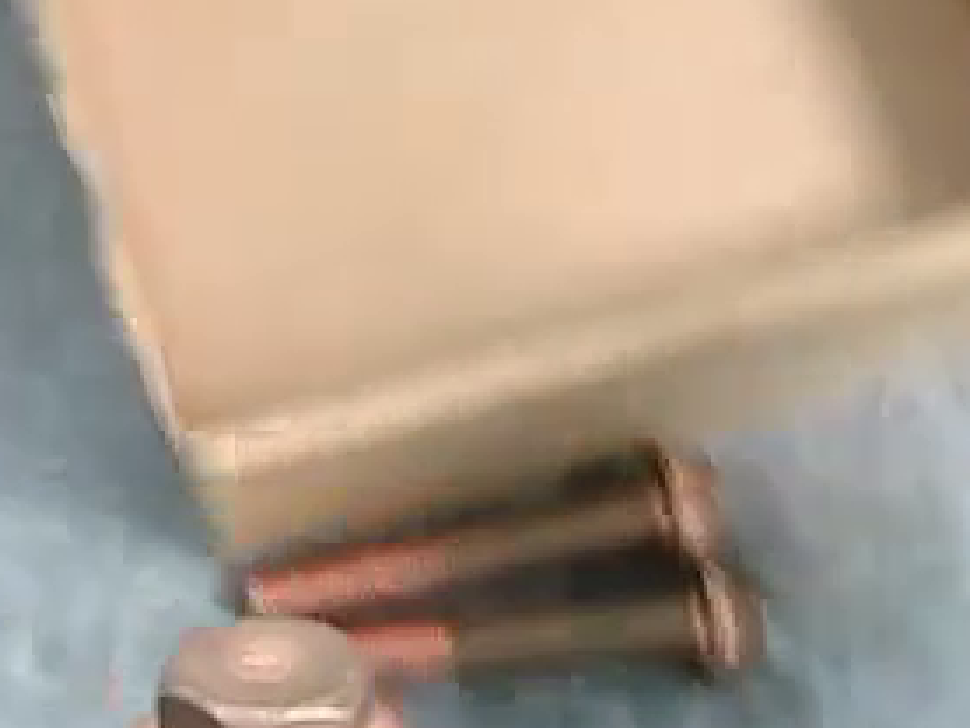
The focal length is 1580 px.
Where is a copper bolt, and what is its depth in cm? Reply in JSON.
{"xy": [667, 509], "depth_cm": 23.9}
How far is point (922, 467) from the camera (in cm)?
25.6
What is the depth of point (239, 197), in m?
0.263
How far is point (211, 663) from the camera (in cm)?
11.6
